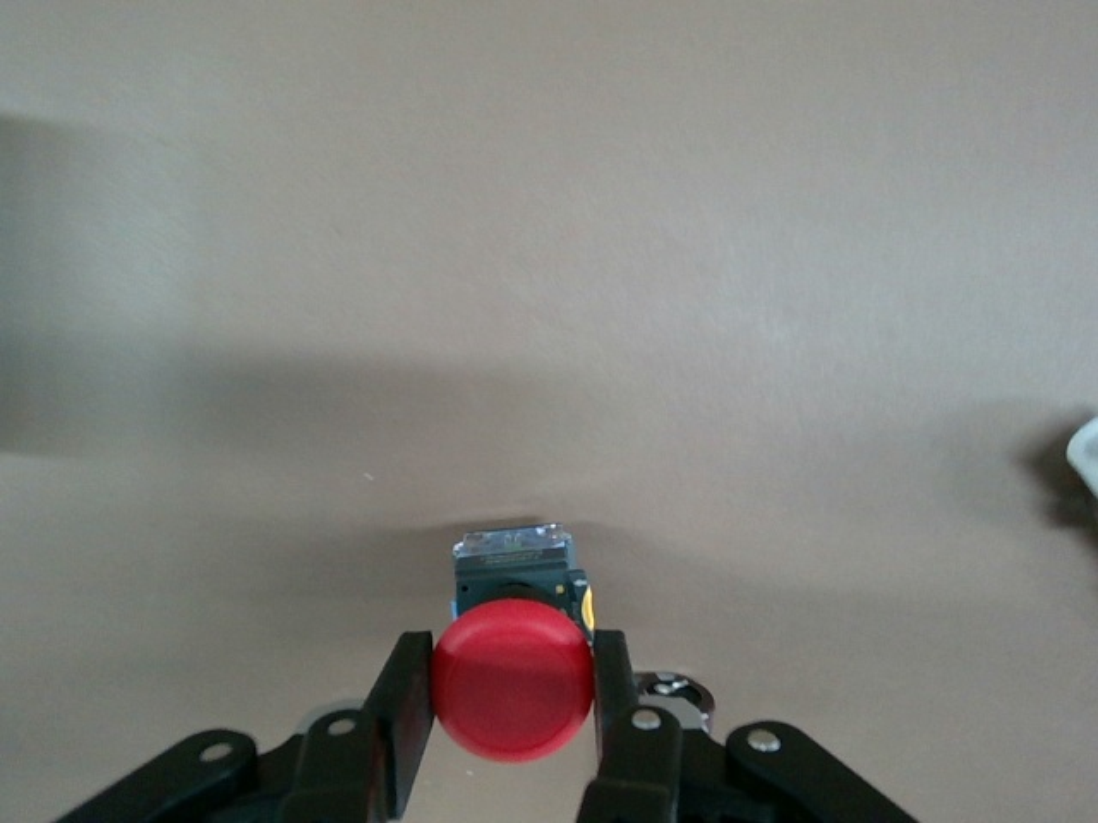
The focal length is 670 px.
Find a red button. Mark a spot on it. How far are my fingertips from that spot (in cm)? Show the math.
Where the fingertips would meet: pixel (512, 670), depth ≈ 16.4 cm
Red button: pixel (512, 676), depth ≈ 14.1 cm
Ahead = object depth - fingertip depth = 14.1 - 16.4 = -2.3 cm
Right of the fingertips ≈ 0.1 cm
Down from the fingertips ≈ -0.7 cm
Total distance = √(ahead² + right² + down²) = √((-2.3)² + 0.1² + (-0.7)²) = 2.4 cm
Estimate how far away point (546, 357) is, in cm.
23.0
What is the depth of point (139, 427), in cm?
22.6
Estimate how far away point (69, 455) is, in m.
0.225
